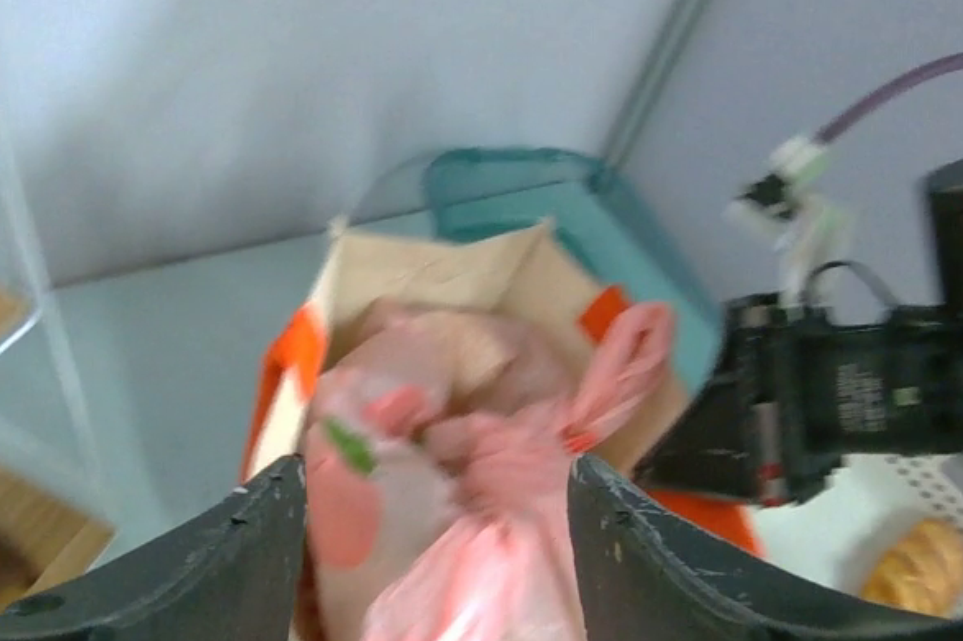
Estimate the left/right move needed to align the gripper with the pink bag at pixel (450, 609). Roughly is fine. Right by 4 mm.
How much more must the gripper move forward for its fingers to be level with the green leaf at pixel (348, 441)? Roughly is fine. 119 mm.
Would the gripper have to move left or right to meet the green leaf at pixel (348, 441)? Left.
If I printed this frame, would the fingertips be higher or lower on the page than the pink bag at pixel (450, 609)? Higher.
